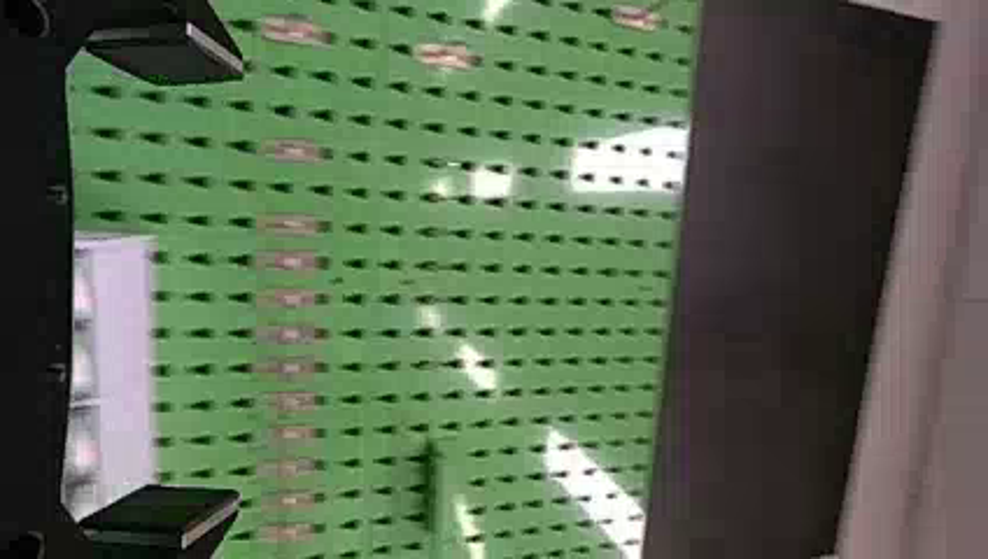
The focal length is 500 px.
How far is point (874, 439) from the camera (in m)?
1.19
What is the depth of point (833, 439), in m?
1.12
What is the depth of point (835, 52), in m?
0.96
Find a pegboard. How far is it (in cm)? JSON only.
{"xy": [401, 199], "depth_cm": 72.0}
